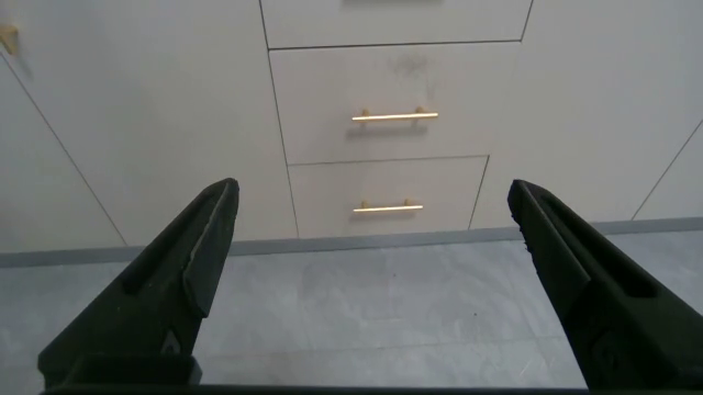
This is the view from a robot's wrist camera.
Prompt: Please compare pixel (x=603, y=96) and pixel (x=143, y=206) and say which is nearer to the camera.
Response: pixel (x=603, y=96)

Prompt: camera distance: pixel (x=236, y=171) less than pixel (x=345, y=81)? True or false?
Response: false

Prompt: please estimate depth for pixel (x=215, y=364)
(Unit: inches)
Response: approximately 28.6 inches

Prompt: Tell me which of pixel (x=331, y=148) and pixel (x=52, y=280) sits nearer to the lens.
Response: pixel (x=331, y=148)

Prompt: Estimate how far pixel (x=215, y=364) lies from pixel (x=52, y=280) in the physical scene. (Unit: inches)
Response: approximately 20.1 inches

